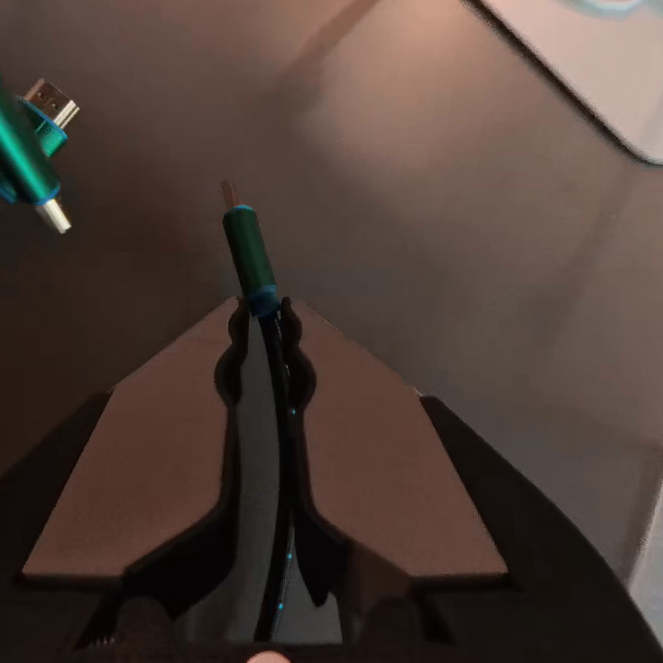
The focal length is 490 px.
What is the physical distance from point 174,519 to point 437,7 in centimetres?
26.5

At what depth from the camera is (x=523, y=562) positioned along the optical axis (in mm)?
69

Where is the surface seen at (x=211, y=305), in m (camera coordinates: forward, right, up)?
(0.167, -0.043, 0.009)

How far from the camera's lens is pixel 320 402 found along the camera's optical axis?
9.4cm

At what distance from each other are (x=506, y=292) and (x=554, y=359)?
33 millimetres

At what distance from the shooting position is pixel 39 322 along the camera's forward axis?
14.5 centimetres

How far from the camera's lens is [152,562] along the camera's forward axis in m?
0.061

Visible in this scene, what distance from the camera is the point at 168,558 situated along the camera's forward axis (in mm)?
63

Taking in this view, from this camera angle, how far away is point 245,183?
0.607ft

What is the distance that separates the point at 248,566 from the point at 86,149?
153mm

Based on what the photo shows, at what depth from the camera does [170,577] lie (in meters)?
0.063

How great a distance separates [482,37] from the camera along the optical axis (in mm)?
252

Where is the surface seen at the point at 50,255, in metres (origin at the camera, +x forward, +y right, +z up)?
(0.151, -0.094, 0.025)

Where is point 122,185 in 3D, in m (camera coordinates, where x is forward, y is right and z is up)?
(0.167, -0.076, 0.052)

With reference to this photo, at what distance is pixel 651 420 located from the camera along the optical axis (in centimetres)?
22.2
